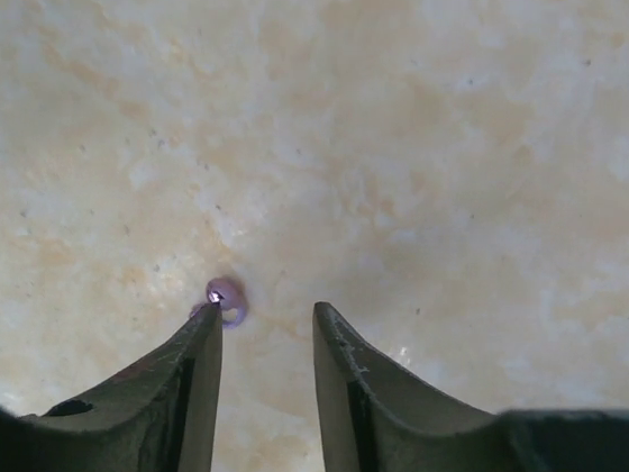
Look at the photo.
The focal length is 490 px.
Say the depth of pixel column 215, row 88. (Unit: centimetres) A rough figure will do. 25 centimeters
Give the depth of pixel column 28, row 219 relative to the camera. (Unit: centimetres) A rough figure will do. 26 centimeters
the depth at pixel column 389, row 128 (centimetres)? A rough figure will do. 25 centimeters
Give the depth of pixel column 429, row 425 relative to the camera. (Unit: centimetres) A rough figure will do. 7 centimeters
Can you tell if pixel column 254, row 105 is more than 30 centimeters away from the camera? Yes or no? No
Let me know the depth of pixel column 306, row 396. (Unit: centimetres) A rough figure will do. 25 centimeters
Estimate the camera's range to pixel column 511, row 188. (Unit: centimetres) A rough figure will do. 25 centimeters
